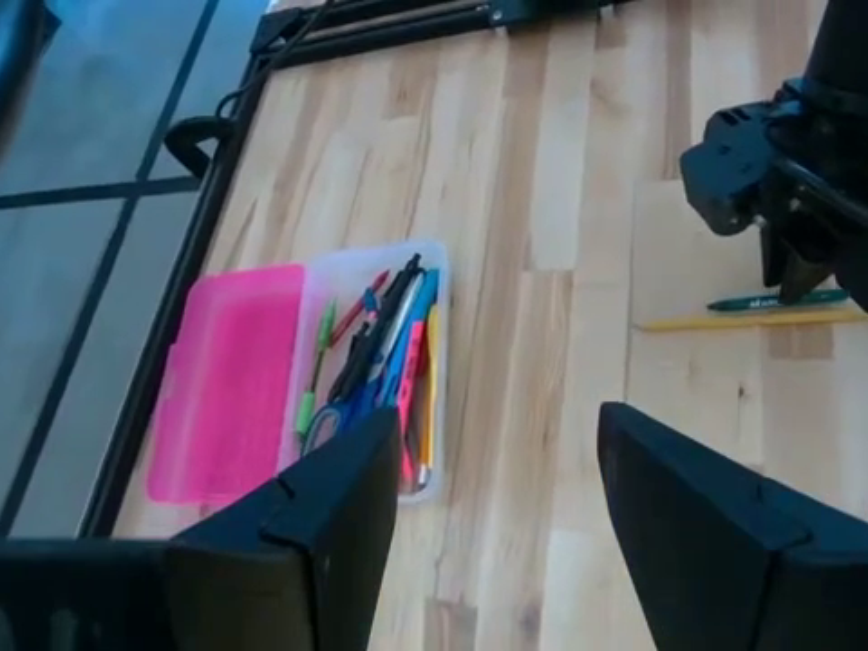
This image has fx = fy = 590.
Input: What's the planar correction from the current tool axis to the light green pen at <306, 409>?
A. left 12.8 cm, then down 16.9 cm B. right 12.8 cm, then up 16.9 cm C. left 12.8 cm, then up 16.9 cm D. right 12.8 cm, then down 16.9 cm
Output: A. left 12.8 cm, then down 16.9 cm
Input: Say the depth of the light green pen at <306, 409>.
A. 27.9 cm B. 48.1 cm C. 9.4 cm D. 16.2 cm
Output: B. 48.1 cm
